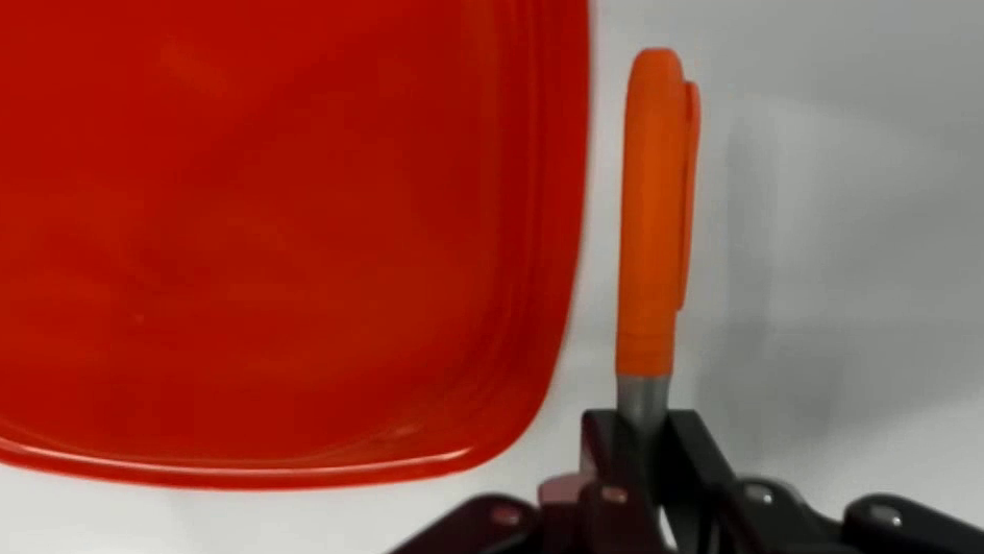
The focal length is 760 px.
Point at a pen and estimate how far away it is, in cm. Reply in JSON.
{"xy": [649, 208], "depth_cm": 14.8}
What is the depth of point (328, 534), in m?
0.313
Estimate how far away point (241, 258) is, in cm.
24.5
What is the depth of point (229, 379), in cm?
26.7
